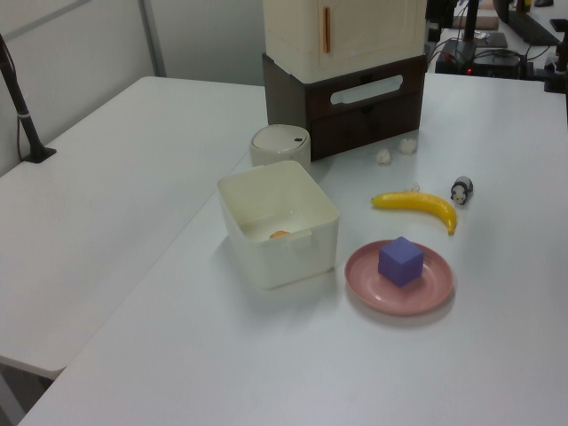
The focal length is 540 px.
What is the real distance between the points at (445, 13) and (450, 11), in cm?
0.9
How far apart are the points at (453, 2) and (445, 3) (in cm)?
7.6
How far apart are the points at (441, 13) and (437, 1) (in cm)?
3.3
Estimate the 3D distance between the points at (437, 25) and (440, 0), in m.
0.050
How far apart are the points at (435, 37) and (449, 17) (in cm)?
10.0
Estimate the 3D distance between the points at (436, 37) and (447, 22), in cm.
9.9
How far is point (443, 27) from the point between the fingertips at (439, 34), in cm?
4.4
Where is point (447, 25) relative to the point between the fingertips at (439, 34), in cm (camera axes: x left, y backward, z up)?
-2.3, -2.7, 2.6
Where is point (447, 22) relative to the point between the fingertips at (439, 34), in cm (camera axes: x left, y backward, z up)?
-2.3, -2.4, 3.1
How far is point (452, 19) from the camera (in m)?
1.053
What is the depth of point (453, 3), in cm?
103.0
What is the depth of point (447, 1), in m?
0.964
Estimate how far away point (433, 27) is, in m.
0.981
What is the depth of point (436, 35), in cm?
98.4
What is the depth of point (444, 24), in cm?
106.4
